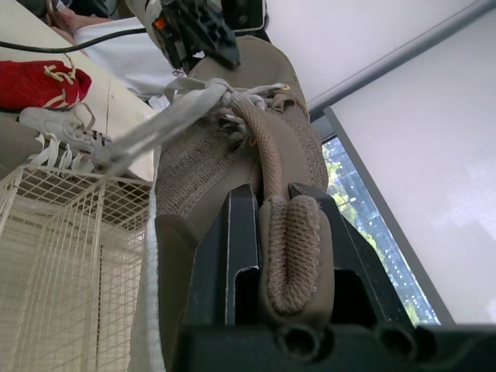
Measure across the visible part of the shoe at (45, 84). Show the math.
Physical span ~ 6.8 cm
Opposite edges: (44, 60), (46, 107)
Span in pixels = sqrt((46 - 44)**2 + (107 - 60)**2) = 47 px
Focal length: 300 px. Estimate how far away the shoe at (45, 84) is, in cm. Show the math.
Distance from the camera = focal length * physical span / span in pixels = 300 * 6.8 / 47 = 43.4 cm
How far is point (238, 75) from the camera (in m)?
0.202
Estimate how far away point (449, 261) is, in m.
0.792
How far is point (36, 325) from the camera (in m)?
0.304
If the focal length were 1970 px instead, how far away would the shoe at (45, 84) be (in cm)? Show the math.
Distance from the camera = focal length * physical span / span in pixels = 1970 * 6.8 / 47 = 285.0 cm
